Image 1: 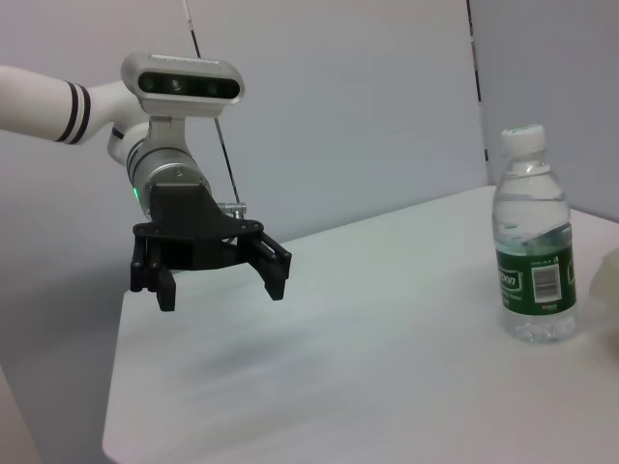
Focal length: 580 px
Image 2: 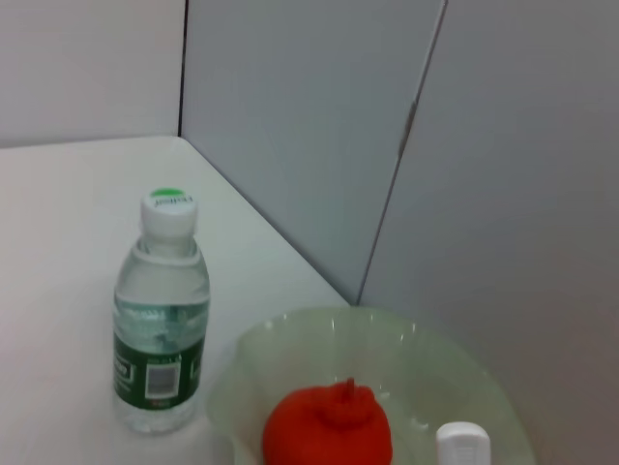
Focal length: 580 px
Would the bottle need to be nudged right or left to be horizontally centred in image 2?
Right
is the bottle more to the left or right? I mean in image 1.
Right
